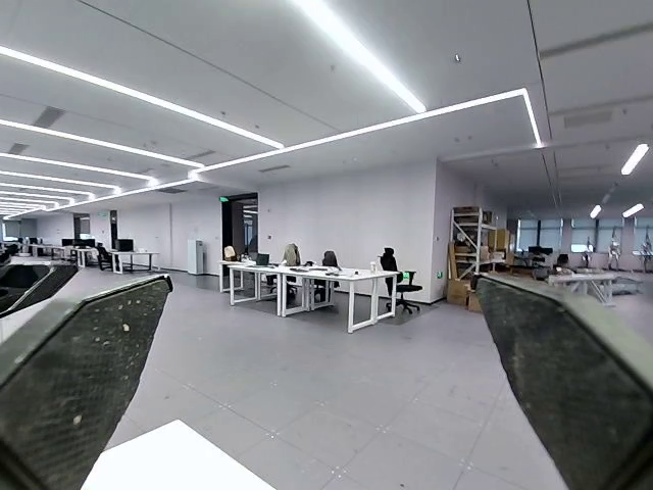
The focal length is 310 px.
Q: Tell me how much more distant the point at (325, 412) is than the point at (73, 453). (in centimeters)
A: 193.3
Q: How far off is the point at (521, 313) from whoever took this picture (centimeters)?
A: 7.4
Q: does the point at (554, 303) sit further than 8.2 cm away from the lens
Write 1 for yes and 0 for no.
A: 0
